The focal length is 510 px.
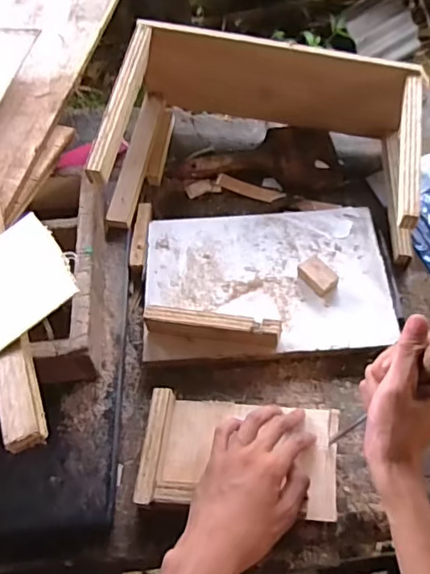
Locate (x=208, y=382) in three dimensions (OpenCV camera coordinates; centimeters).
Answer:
(-0.6, 10.3, 56.5)

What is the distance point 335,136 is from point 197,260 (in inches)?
12.24

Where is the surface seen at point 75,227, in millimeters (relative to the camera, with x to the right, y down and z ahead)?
(-154, -67, 590)

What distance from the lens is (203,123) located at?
30.24 inches

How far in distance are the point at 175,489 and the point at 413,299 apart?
0.344 metres

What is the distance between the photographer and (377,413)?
0.404m

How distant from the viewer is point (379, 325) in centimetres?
55.4

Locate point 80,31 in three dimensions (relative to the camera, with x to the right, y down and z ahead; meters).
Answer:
(-0.185, -0.357, 0.728)

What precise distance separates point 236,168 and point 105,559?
48.6cm

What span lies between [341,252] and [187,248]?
0.188 m

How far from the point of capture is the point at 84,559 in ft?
1.583

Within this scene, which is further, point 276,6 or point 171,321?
point 276,6

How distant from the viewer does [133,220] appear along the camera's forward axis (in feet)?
2.166

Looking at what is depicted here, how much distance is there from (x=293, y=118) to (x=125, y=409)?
464 mm

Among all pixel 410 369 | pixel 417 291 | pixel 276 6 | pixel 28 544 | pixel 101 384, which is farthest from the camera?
pixel 276 6

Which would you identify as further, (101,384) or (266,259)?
(266,259)

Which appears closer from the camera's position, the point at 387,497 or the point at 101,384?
the point at 387,497

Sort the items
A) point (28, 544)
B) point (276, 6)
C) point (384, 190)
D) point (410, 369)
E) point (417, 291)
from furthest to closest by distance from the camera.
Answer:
1. point (276, 6)
2. point (384, 190)
3. point (417, 291)
4. point (28, 544)
5. point (410, 369)

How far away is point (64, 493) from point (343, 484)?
0.263m

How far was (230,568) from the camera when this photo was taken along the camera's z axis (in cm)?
40.3

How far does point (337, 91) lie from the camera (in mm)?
673

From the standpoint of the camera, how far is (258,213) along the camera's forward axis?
68.4 cm

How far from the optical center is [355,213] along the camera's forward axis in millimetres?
642
